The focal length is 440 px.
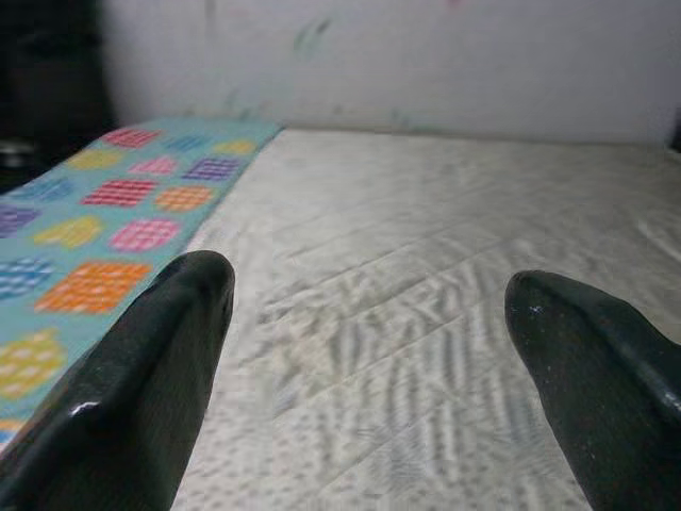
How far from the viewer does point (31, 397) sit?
477 millimetres

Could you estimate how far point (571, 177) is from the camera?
1068 mm

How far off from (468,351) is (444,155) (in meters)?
0.733

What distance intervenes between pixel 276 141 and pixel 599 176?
0.840 meters

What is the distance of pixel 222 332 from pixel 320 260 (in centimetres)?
63.5

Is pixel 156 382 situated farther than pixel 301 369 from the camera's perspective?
No

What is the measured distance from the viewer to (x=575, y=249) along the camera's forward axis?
2.572 feet

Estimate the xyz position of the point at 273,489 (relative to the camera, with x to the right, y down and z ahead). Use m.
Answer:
(-0.064, 0.212, 0.400)

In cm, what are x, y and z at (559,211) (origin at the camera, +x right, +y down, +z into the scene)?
(44.5, -9.1, 91.1)

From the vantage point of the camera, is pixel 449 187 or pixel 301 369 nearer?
pixel 301 369

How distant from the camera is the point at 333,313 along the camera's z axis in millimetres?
616

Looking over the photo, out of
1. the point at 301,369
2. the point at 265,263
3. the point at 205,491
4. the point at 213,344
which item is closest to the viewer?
the point at 213,344

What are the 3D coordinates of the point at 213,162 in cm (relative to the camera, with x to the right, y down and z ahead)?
(-31.7, -22.6, 106.7)

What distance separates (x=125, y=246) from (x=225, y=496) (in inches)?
19.79

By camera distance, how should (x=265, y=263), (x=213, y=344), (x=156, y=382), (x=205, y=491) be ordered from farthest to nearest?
(x=265, y=263), (x=205, y=491), (x=213, y=344), (x=156, y=382)

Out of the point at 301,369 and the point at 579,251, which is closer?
the point at 301,369

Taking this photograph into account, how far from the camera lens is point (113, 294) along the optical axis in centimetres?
63.8

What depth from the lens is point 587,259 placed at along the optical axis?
2.496 feet

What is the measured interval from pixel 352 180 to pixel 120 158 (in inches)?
22.33

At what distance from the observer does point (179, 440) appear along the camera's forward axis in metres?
0.073

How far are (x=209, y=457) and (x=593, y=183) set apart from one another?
101.3 centimetres

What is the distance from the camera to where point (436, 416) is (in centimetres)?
47.3

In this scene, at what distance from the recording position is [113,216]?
0.836 metres
